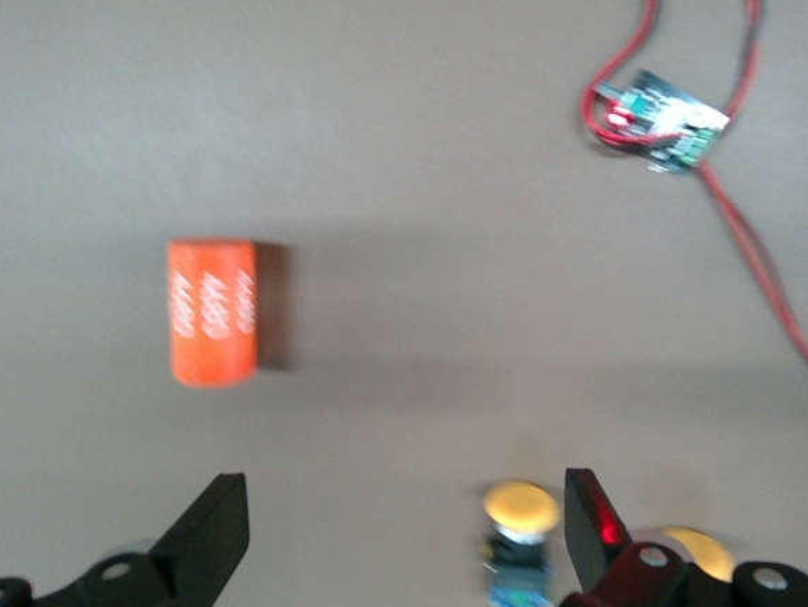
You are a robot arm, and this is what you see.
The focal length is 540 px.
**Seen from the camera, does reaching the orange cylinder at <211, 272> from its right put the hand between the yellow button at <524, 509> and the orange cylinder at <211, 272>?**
Yes

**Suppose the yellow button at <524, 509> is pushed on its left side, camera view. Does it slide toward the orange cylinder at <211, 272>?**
No

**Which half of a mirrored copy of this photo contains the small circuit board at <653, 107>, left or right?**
Left

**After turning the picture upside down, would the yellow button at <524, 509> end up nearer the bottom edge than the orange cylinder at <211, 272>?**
No

